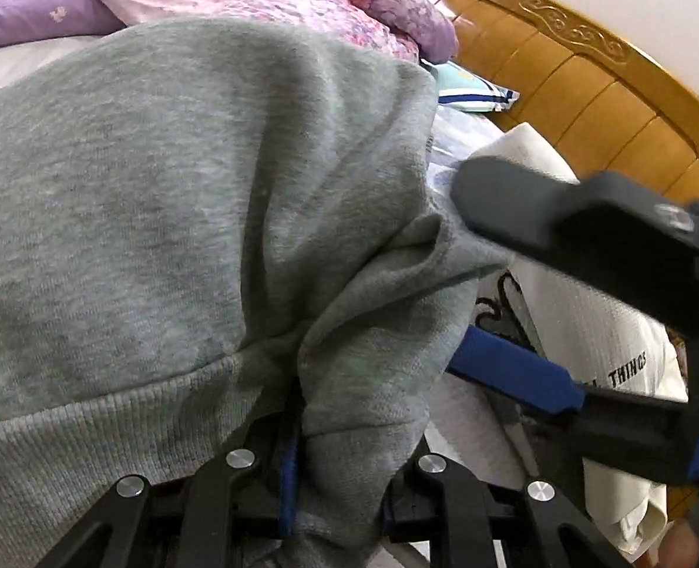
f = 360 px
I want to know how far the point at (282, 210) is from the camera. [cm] 10.2 centimeters
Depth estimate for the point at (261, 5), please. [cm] 49.2 centimeters
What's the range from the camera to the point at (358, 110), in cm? 10.7 centimeters
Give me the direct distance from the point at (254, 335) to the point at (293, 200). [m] 0.044 meters
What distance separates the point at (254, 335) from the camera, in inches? 4.3 inches
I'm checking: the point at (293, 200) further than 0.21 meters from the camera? No
